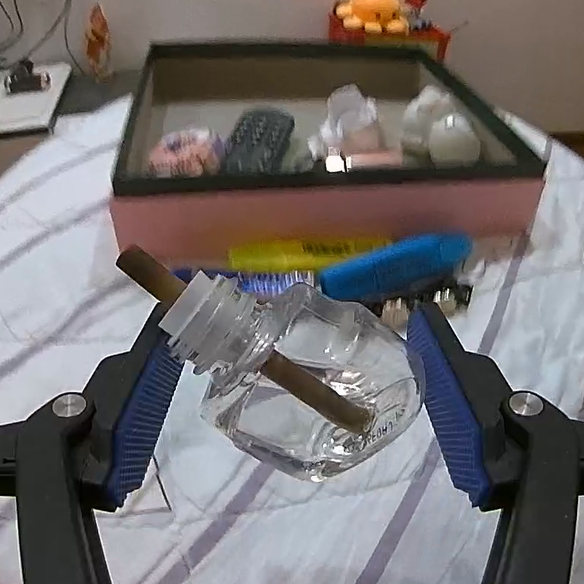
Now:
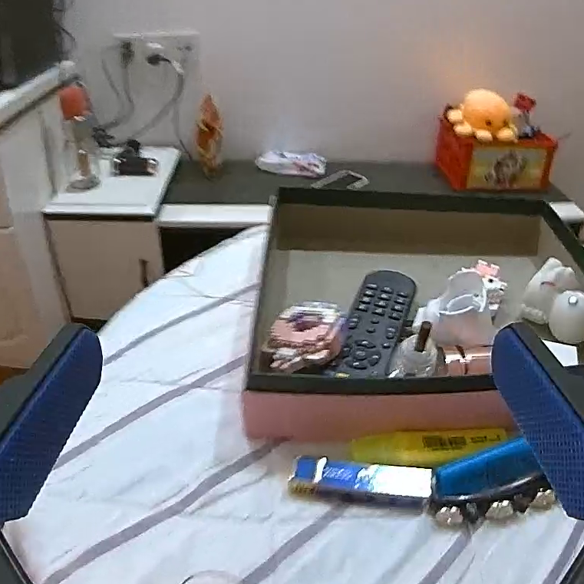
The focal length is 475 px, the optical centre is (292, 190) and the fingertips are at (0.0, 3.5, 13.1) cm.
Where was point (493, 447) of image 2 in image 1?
[380, 250]
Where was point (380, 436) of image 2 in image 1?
[258, 244]
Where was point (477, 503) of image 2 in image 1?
[369, 306]
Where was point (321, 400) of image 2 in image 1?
[194, 202]
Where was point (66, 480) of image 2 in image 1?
out of view
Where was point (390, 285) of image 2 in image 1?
[266, 119]
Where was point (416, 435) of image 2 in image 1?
[296, 242]
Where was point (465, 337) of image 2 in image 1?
[339, 146]
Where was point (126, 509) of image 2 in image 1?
[4, 345]
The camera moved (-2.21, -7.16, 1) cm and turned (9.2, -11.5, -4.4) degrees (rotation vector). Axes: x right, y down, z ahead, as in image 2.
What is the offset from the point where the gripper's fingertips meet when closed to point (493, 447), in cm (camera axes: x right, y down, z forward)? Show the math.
Same point in image 1: (380, 250)
Lens distortion: too large to triangulate
Estimated depth ≈ 23.2 cm
Right of the camera ≈ 11.9 cm
Down from the camera ≈ 15.2 cm
Offset = (right, down, depth) - fingertips = (11.9, 15.2, 23.2) - (0.0, 3.5, 13.1) = (11.9, 11.7, 10.1) cm
Between the fingers? no
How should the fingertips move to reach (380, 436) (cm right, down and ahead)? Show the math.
Same point in image 1: (258, 244)
Lens distortion: too large to triangulate
Estimated depth ≈ 24.9 cm
Right of the camera ≈ 5.2 cm
Down from the camera ≈ 14.5 cm
Offset = (right, down, depth) - fingertips = (5.2, 14.5, 24.9) - (0.0, 3.5, 13.1) = (5.2, 11.0, 11.8) cm
Between the fingers? no
